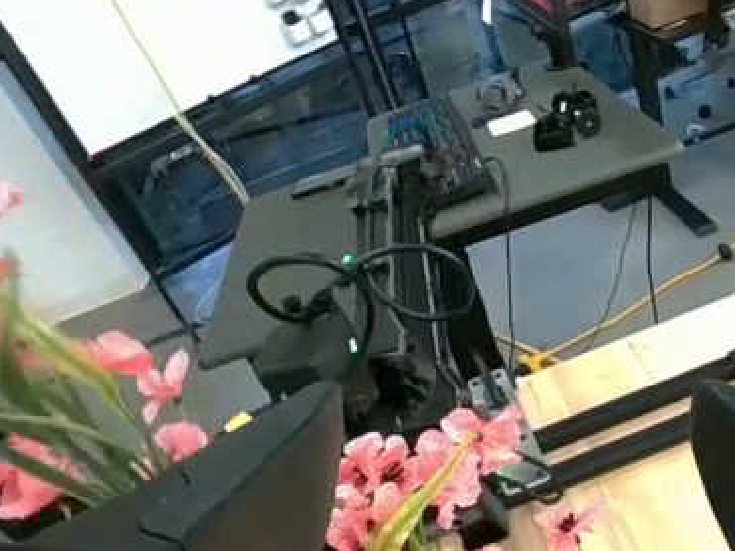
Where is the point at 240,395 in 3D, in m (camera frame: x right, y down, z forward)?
(-0.481, 0.467, 2.570)

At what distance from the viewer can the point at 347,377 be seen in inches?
15.64

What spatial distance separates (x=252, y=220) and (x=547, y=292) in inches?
52.81

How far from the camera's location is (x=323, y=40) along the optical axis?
2.984 m

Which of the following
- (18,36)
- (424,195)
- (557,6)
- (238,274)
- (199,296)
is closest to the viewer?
(424,195)

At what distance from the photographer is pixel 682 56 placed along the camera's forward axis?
10.951 ft

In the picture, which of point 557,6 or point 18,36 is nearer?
point 557,6

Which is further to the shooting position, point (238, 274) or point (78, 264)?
point (78, 264)

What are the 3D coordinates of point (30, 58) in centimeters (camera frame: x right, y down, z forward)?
(-128.0, -83.3, 269.8)

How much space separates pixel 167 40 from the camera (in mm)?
2797

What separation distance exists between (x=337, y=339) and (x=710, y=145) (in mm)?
3069

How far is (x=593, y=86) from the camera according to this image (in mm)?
1140

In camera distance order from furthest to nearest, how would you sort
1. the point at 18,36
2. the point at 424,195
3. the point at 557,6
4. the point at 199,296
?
the point at 199,296, the point at 18,36, the point at 557,6, the point at 424,195

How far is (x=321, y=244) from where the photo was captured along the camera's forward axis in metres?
1.187

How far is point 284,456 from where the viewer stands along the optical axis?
0.263 ft

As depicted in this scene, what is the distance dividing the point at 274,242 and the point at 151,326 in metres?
2.194

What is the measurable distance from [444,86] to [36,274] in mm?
2287

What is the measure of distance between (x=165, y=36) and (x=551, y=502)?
8.758 ft

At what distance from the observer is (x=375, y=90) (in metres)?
3.255

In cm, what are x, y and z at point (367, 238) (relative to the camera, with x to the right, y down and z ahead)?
(0.2, -3.1, 56.3)

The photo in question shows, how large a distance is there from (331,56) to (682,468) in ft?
8.990

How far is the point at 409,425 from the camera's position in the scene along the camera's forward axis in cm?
45.7

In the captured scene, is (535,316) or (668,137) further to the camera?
(535,316)
